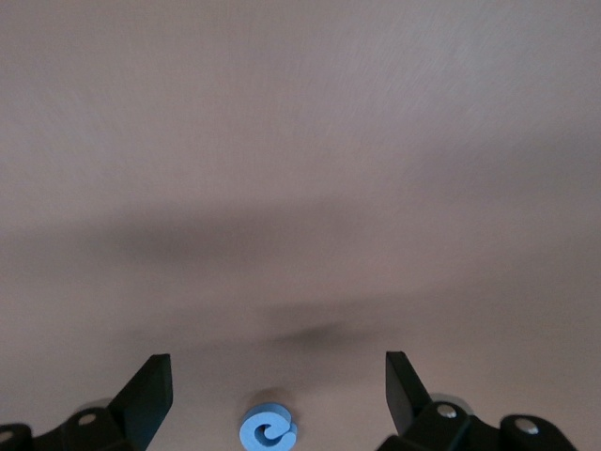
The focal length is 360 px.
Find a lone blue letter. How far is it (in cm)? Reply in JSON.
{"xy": [269, 432], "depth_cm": 20.6}
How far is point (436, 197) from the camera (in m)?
0.185
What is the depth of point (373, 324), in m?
0.199
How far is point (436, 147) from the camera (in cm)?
18.0
